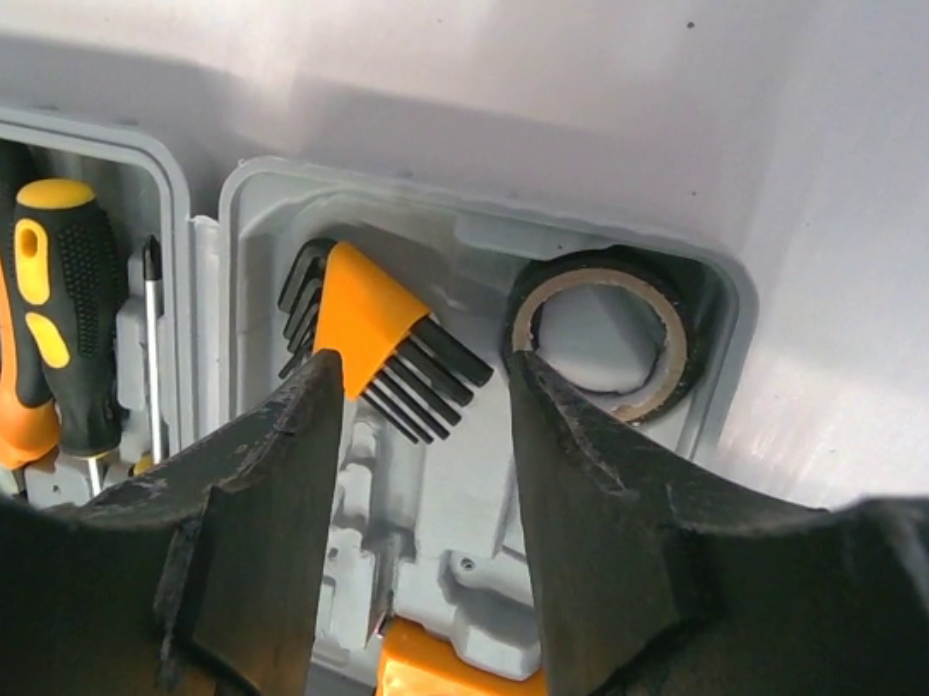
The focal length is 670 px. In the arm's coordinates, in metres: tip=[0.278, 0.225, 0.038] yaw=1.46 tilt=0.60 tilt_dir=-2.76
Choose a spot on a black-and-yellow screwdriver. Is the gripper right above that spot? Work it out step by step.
Black-and-yellow screwdriver: pixel (64, 303)
Spot straight below the gripper: (435, 345)
Offset right in the image ≈ -0.098 m
Offset up in the image ≈ 0.002 m
Image right, in the arm's axes = (cos(yaw), sin(yaw)) = (cos(1.46), sin(1.46)) = (0.111, 0.994)
Image up, in the arm's axes = (-sin(yaw), cos(yaw)) = (-0.994, 0.111)
Move = offset right × image right + offset up × image up = -0.098 × (0.111, 0.994) + 0.002 × (-0.994, 0.111) = (-0.013, -0.097) m
New position = tip + move = (0.278, 0.225) + (-0.013, -0.097) = (0.265, 0.128) m
Length of the move = √((-0.013)² + (-0.097)²) = 0.098 m
Lined up (within 0.02 m)? 0.098 ≥ 0.02, so no
